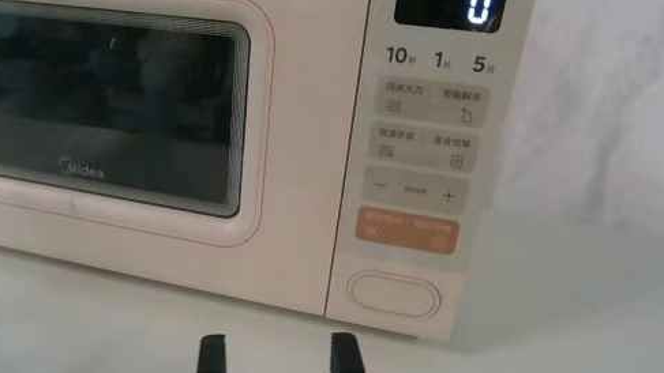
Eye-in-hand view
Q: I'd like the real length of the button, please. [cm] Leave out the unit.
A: 5.8
